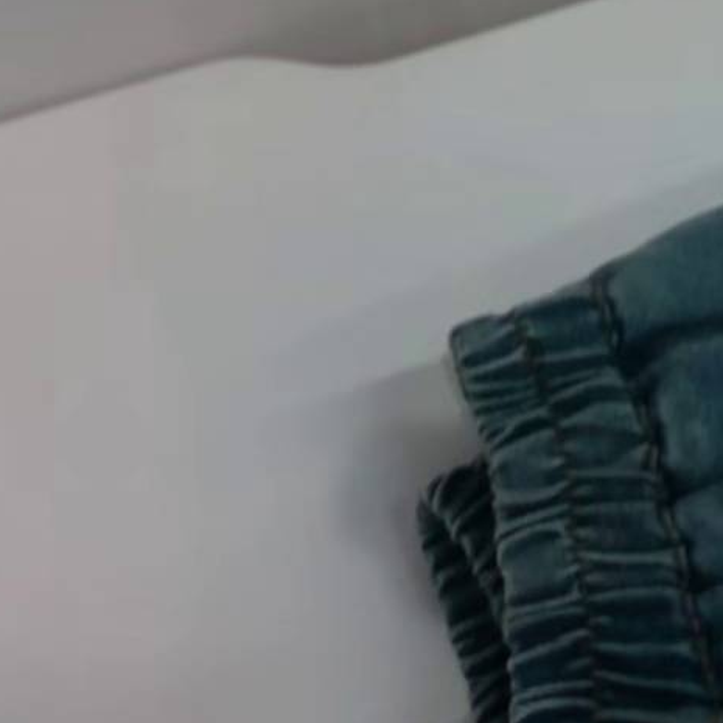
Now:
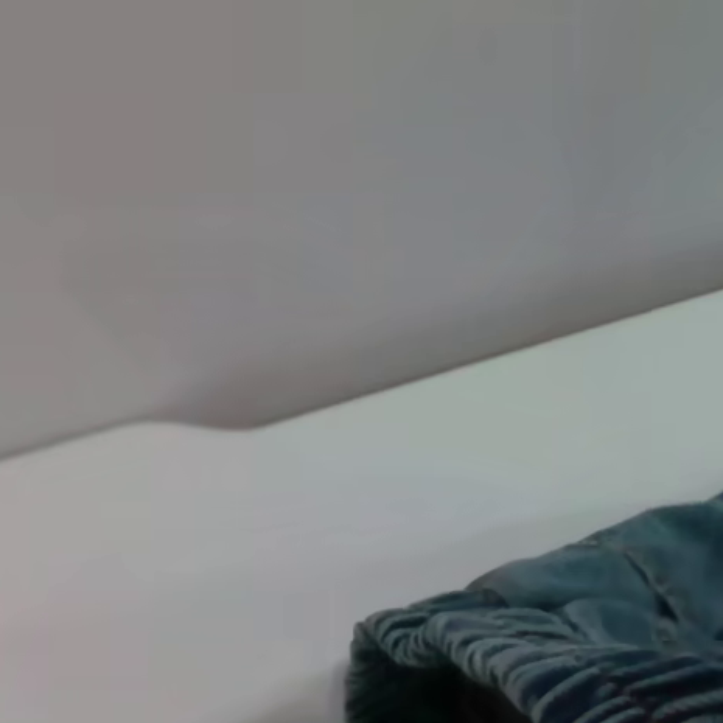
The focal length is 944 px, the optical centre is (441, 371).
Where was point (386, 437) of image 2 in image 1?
[535, 57]
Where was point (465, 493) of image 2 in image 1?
[641, 125]
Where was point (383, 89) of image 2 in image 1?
out of view
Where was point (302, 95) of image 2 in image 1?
out of view
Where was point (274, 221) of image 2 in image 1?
out of view
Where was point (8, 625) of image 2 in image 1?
[85, 277]
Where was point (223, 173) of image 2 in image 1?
out of view
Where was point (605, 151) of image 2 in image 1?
out of view
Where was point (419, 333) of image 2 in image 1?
out of view
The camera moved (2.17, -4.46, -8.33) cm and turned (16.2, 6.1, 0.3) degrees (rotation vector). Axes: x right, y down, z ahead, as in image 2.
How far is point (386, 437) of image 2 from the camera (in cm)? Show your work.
In image 1: (535, 57)
Lens distortion: small
With the camera's turn undone = (535, 57) rotated by (-16.2, -6.1, -0.3) degrees = (430, 336)
Disparity in y = 336 - 437 = -101 px
Pixels from centre = 336 - 371 = -35 px
Depth = (focal length × move down - pixels from centre × move ahead) / disparity = (944 × (-4.46) - (-35) × (-8.33)) / (-101) = (-4210.24 - 291.55) / (-101) = -4501.79 / (-101) = 44.6 cm
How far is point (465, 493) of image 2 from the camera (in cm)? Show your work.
In image 1: (641, 125)
Lens distortion: small
With the camera's turn undone = (641, 125) rotated by (-16.2, -6.1, -0.3) degrees = (532, 398)
Disparity in y = 398 - 493 = -95 px
Pixels from centre = 398 - 371 = 27 px
Depth = (focal length × move down - pixels from centre × move ahead) / disparity = (944 × (-4.46) - 27 × (-8.33)) / (-95) = (-4210.24 - (-224.91)) / (-95) = -3985.33 / (-95) = 42.0 cm
